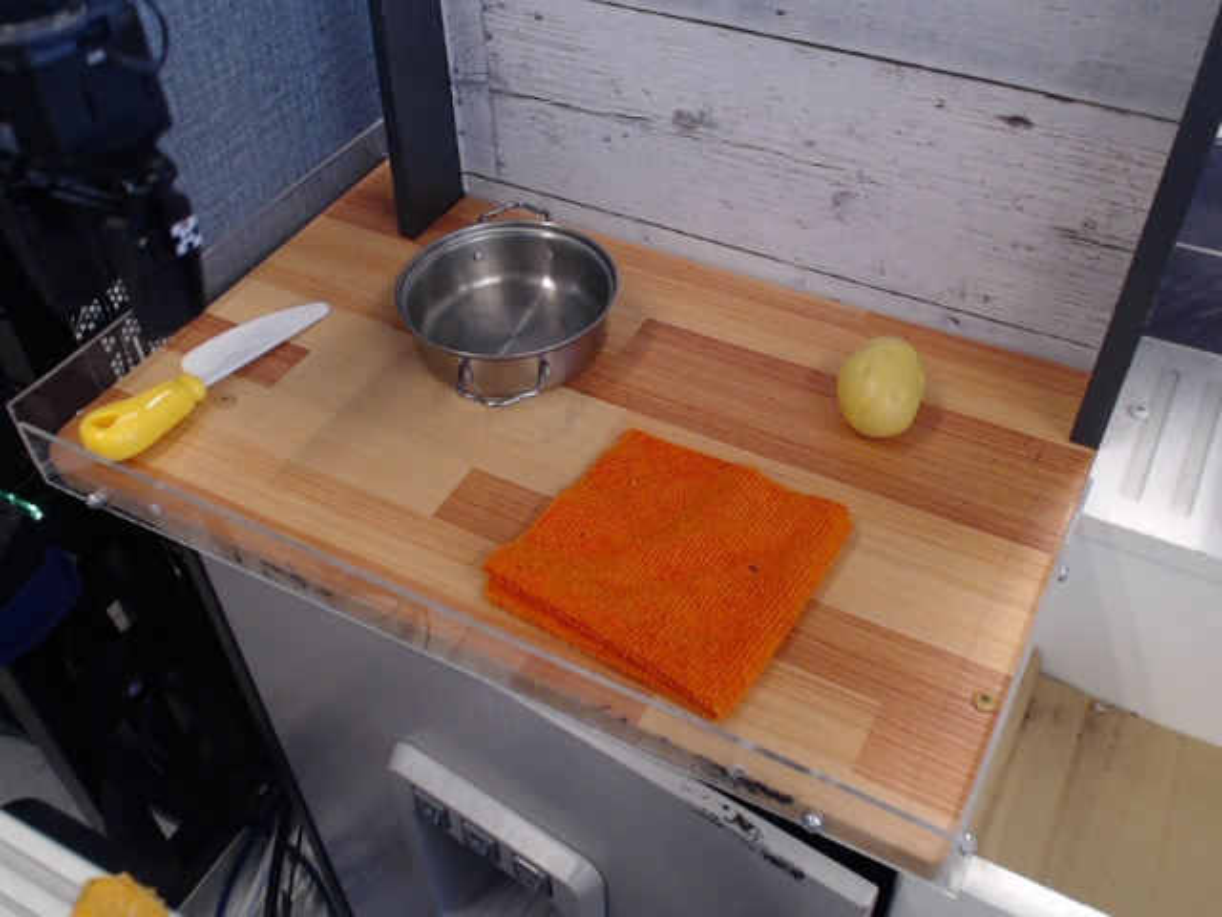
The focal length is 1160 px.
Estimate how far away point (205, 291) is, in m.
0.428
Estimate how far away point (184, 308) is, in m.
0.429
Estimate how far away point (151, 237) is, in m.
0.398
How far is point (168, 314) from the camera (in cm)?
42.4
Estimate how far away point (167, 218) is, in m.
0.393
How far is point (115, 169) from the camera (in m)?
0.387
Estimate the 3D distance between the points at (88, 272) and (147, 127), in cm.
7.4
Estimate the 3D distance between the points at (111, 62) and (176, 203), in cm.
5.1
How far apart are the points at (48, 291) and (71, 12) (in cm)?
11.3
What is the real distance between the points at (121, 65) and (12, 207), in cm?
7.1
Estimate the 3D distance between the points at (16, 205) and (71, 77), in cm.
6.5
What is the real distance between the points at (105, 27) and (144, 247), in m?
0.074
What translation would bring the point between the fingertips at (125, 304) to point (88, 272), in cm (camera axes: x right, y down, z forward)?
-2.0, -1.4, 1.3
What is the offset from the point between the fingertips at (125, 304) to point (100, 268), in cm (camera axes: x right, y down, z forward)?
-1.7, -1.7, 1.7
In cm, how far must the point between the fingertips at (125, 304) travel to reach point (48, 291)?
3.0
